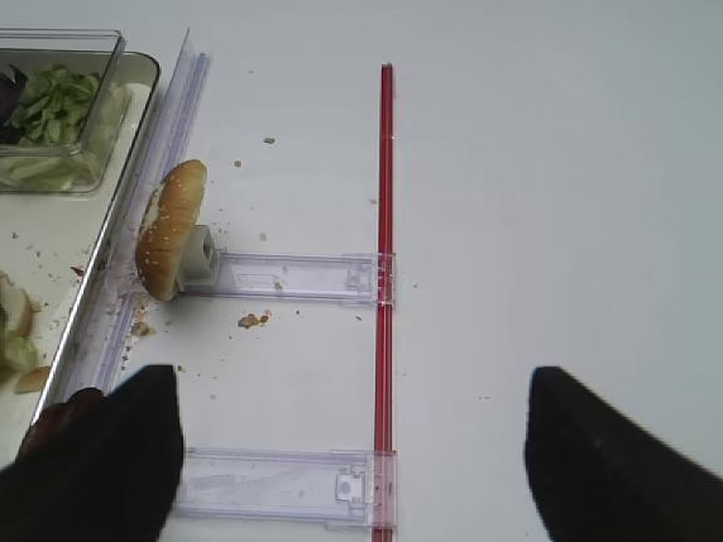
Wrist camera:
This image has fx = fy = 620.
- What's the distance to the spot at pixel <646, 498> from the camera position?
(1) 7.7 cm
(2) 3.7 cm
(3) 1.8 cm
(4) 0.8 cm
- 1
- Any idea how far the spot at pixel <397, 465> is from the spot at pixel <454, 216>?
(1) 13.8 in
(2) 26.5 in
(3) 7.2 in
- 3
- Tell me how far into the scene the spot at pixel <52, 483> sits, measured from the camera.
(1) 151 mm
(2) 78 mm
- 2
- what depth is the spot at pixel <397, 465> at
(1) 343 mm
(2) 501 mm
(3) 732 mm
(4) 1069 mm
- 1
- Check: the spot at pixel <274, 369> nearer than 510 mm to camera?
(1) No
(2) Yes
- 2
